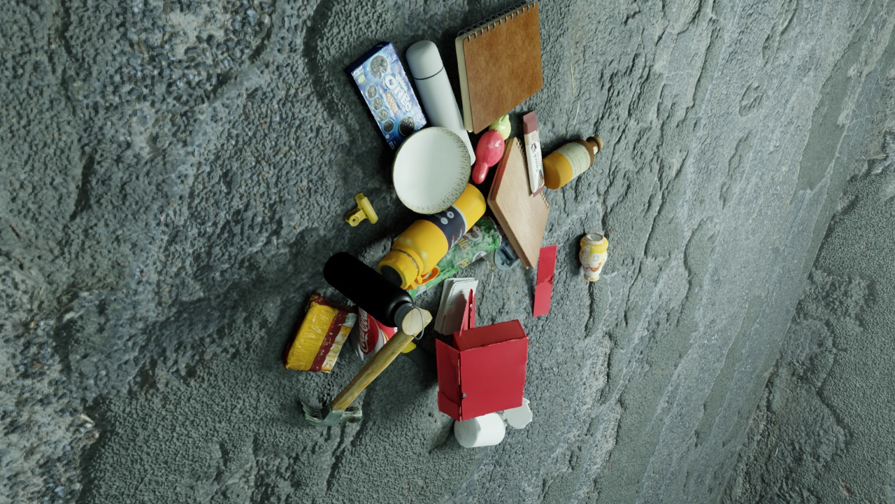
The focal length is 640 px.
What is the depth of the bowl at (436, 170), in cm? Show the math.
Edges: (431, 126), (431, 215)
Physical size parallel to the image plane ≈ 14.5 cm
Size in the image = 215 - 126 = 89 px
Depth = focal length * physical size / size in the image = 640 * 14.5 / 89 = 104.3 cm
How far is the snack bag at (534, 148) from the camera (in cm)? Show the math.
Edges: (528, 112), (538, 194)
Physical size parallel to the image plane ≈ 15.8 cm
Size in the image = sqrt((538 - 528)^2 + (194 - 112)^2) = 83 px
Depth = focal length * physical size / size in the image = 640 * 15.8 / 83 = 121.8 cm
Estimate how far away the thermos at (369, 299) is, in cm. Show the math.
Edges: (326, 262), (424, 327)
Physical size parallel to the image plane ≈ 18.1 cm
Size in the image = sqrt((424 - 326)^2 + (327 - 262)^2) = 118 px
Depth = focal length * physical size / size in the image = 640 * 18.1 / 118 = 98.2 cm
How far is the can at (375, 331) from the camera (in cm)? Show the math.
Edges: (362, 309), (362, 359)
Physical size parallel to the image plane ≈ 8.6 cm
Size in the image = 359 - 309 = 50 px
Depth = focal length * physical size / size in the image = 640 * 8.6 / 50 = 110.1 cm
